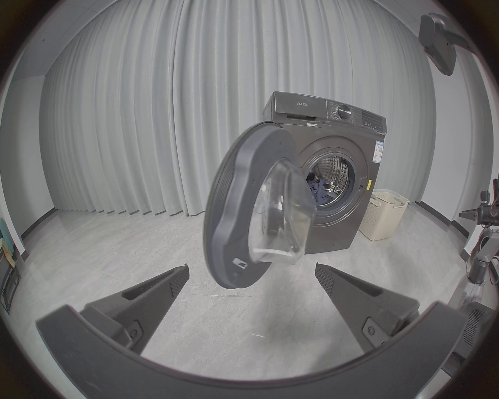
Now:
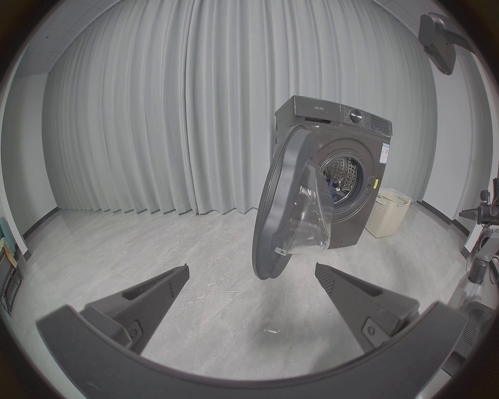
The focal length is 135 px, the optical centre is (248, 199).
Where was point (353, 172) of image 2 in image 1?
[346, 172]
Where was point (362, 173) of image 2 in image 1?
[353, 173]
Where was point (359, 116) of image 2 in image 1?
[348, 112]
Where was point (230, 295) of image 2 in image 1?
[212, 298]
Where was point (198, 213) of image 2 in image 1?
[188, 215]
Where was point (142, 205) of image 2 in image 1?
[135, 206]
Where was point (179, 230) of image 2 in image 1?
[169, 231]
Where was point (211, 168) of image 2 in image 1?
[200, 169]
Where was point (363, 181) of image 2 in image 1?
[354, 181]
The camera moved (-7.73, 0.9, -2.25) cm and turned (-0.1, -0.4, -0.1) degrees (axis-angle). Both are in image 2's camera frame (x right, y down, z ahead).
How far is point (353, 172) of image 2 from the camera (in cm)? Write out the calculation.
Match in image 1: (346, 172)
Lens distortion: too large to triangulate
Estimated depth ~ 64.9 cm
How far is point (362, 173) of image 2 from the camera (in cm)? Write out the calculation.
Match in image 1: (353, 173)
Lens distortion: too large to triangulate
Estimated depth ~ 56.8 cm
